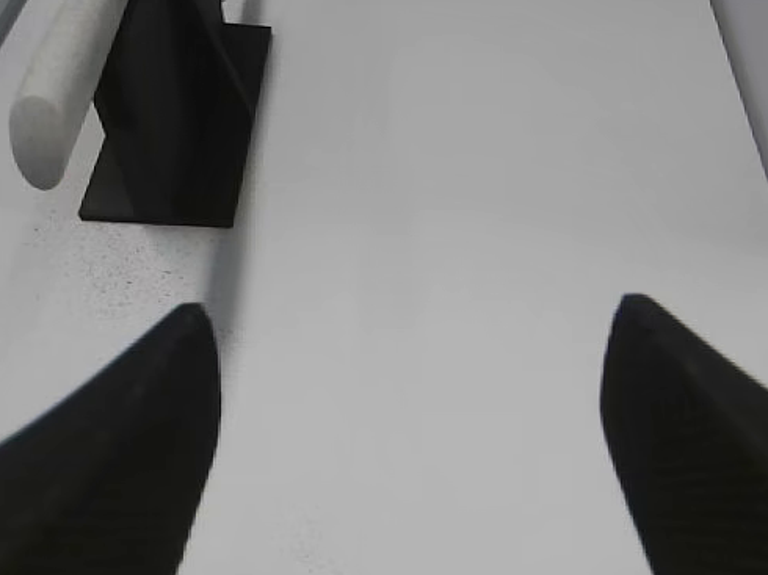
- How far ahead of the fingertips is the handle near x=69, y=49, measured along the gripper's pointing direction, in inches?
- 6.8 in
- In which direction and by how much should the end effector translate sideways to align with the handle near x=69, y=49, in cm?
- left 11.9 cm
